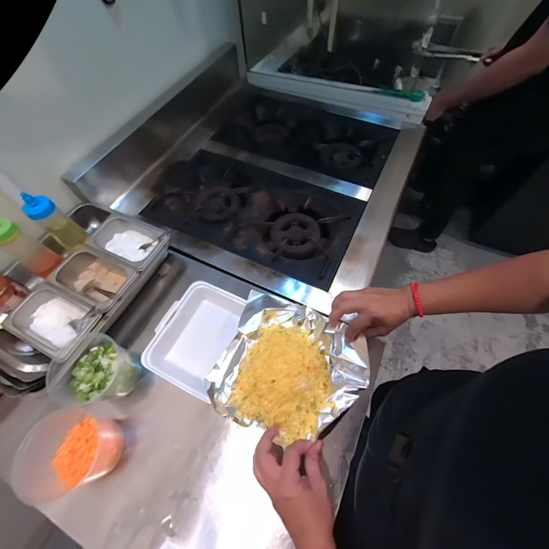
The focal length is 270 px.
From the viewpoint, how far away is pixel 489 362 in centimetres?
124.6

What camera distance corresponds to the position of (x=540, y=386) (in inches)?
9.38

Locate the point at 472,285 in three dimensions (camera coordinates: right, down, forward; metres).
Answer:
(0.295, 0.017, 0.395)

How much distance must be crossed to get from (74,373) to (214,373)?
24.6 centimetres

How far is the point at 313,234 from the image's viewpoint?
73.1 centimetres

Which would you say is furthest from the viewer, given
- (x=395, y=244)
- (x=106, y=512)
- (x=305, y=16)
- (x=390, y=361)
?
(x=395, y=244)

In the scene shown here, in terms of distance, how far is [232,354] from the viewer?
506 mm

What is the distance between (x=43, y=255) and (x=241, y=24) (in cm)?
96.6

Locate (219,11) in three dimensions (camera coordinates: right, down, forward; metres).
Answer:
(-0.185, -0.879, 0.887)

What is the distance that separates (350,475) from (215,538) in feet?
0.76

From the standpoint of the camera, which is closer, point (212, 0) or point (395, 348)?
point (212, 0)

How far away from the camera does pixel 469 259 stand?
148.9cm

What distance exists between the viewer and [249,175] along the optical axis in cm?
80.8

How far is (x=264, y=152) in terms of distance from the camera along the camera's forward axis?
2.817 feet

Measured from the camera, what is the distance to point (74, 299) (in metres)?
0.54

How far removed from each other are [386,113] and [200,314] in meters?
0.87

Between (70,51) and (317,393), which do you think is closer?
(317,393)

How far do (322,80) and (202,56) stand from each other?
42.8 centimetres

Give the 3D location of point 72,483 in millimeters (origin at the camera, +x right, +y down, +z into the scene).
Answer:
(-318, 328, 418)

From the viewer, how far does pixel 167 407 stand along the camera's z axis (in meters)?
0.49

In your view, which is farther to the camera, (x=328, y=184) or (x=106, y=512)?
(x=328, y=184)

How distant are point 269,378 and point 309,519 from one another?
177 mm

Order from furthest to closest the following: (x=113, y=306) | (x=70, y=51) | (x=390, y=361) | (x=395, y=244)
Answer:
(x=395, y=244) → (x=390, y=361) → (x=70, y=51) → (x=113, y=306)
